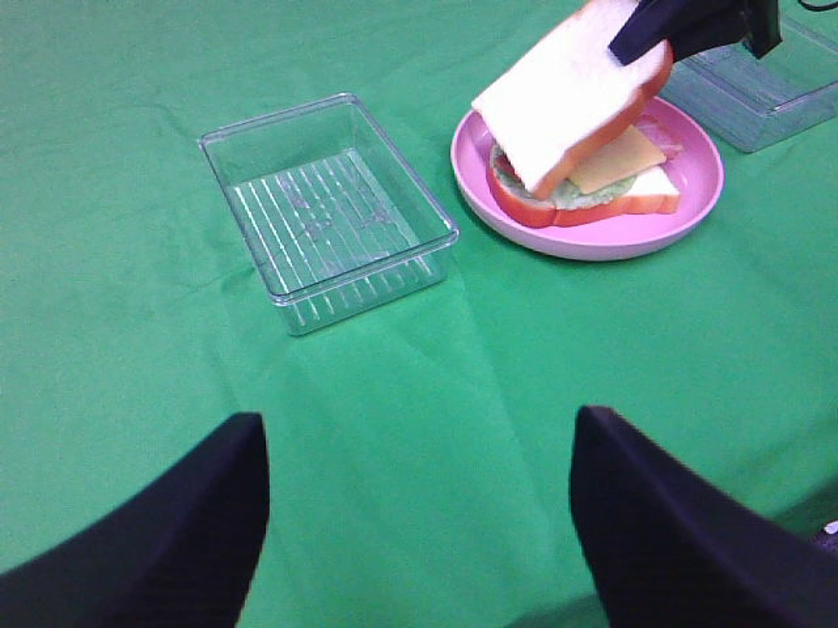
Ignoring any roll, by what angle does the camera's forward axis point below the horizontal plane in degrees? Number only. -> 52
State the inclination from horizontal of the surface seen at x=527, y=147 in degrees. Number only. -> 52
